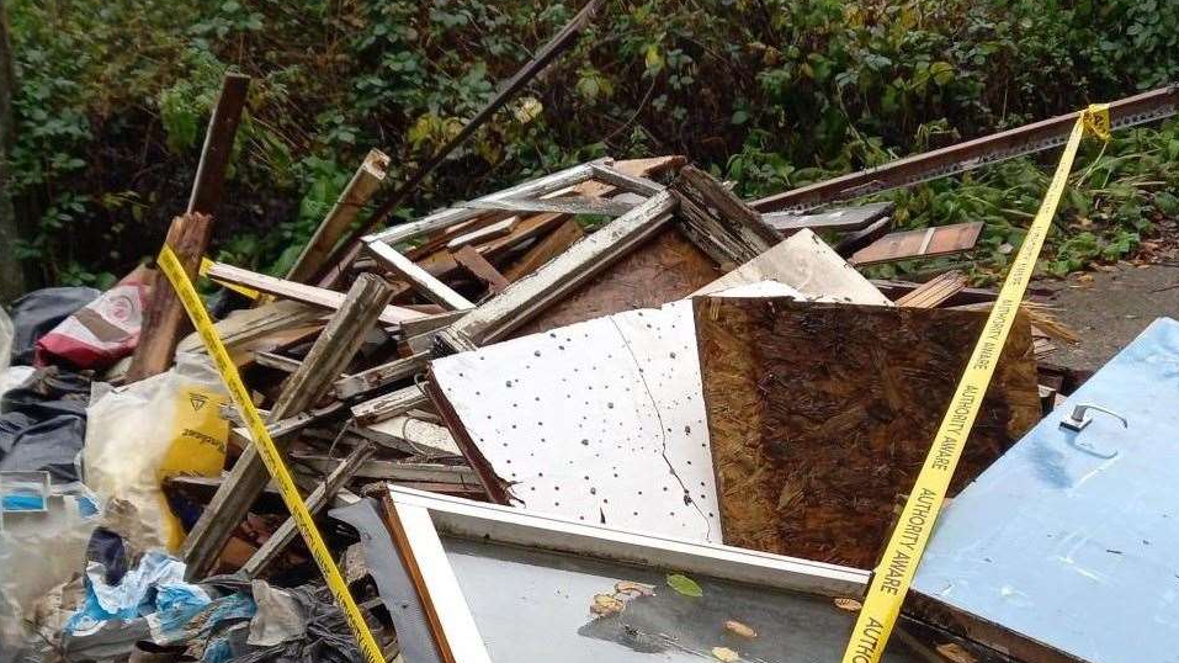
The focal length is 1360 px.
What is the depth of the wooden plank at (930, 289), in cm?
475.0
